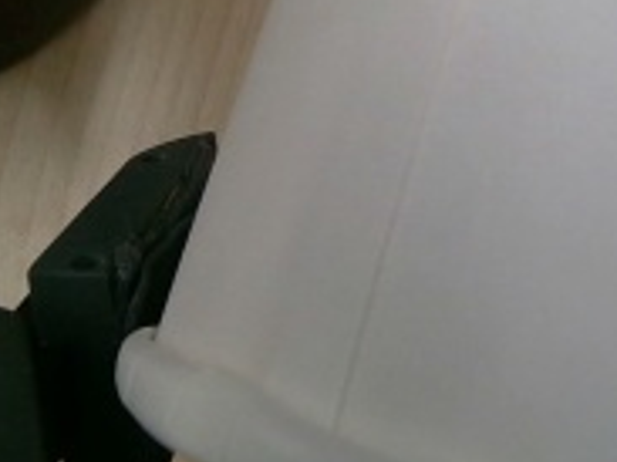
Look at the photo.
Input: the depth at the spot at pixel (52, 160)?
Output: 188mm.
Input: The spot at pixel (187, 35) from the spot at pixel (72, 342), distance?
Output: 131mm.
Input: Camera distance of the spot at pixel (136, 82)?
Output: 192mm.
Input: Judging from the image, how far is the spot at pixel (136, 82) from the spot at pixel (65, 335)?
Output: 123mm.
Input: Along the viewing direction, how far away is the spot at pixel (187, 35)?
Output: 195mm.
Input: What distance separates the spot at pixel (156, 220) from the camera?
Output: 87mm.
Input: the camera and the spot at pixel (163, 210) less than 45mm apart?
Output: No.
